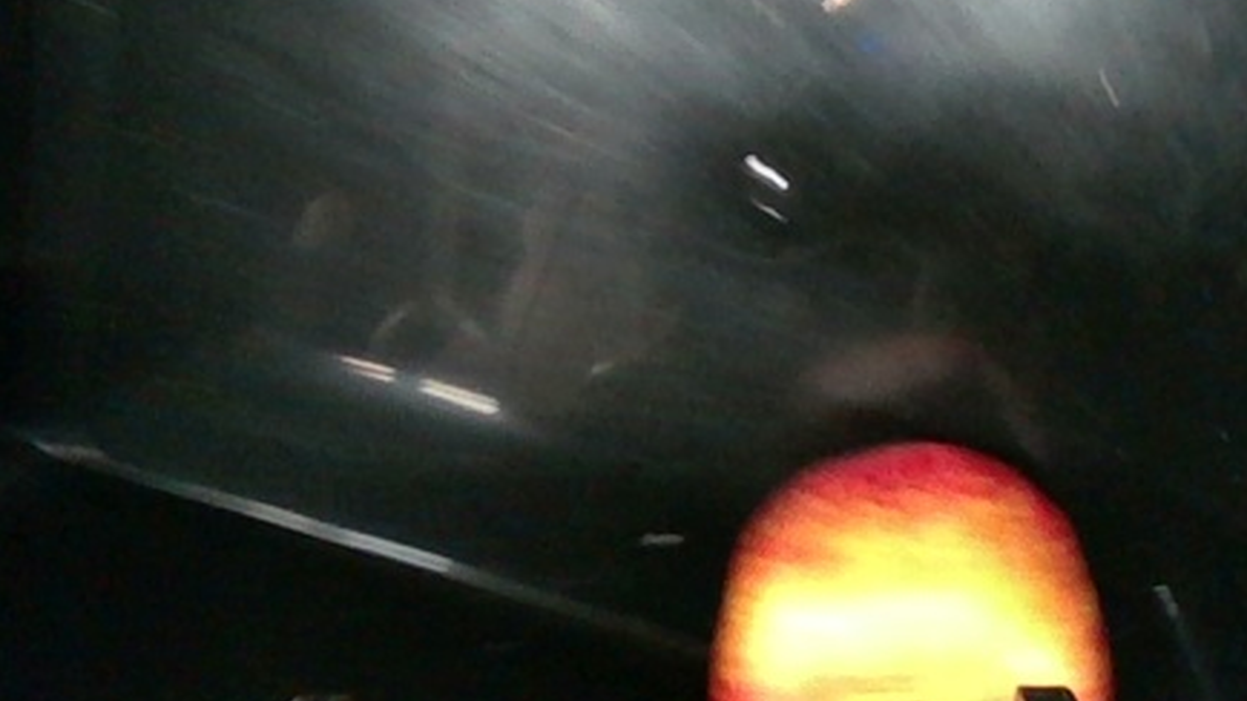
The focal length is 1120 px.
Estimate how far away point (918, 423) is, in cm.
24.3
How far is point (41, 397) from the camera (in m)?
0.262
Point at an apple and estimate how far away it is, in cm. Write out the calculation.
Pixel: (909, 584)
Edges: (711, 669), (1110, 669)
Span in the image = 1110 - 711 = 399 px
True span ~ 7.3 cm
Depth = focal length * true span / span in the image = 1120 * 7.3 / 399 = 20.5 cm
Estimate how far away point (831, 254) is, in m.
0.234
